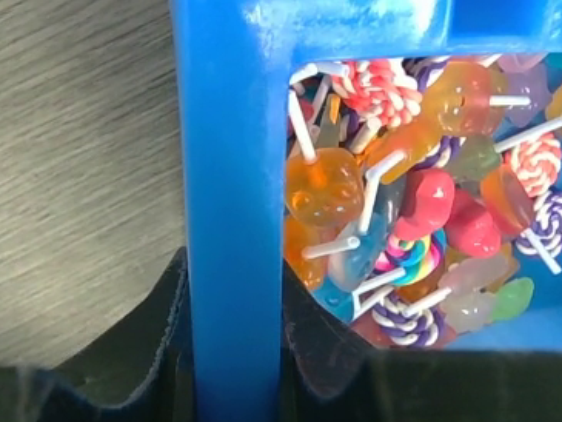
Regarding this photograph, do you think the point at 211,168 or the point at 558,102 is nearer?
the point at 211,168

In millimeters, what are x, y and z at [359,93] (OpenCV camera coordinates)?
(21, -32, 166)

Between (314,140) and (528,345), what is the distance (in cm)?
12.2

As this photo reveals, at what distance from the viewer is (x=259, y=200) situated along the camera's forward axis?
0.080m

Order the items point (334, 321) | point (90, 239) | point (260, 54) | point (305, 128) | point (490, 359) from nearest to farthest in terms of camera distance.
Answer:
1. point (490, 359)
2. point (260, 54)
3. point (334, 321)
4. point (305, 128)
5. point (90, 239)

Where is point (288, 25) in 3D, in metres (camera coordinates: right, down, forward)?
(0.001, -0.022, 0.071)

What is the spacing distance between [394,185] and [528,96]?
0.054 metres

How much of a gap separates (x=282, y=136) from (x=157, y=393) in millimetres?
37

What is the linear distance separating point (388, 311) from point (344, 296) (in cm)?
2.4

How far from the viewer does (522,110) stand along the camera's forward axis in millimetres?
196

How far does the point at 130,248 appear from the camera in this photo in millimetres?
199

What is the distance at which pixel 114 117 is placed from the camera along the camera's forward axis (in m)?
0.180

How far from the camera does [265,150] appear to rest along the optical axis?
7.7 cm

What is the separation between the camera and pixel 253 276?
0.084 metres

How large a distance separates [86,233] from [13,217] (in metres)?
0.023

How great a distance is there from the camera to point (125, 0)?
167 millimetres

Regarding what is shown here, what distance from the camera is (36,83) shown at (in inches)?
6.67

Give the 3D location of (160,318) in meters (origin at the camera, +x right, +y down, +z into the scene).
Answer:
(-0.020, 0.017, 0.098)

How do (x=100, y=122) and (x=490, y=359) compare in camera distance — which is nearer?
(x=490, y=359)

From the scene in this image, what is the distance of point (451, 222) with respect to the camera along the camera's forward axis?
19.9 centimetres

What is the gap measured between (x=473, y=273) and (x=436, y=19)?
156 mm

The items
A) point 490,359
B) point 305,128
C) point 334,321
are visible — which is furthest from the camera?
point 305,128

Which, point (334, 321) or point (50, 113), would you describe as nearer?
point (334, 321)
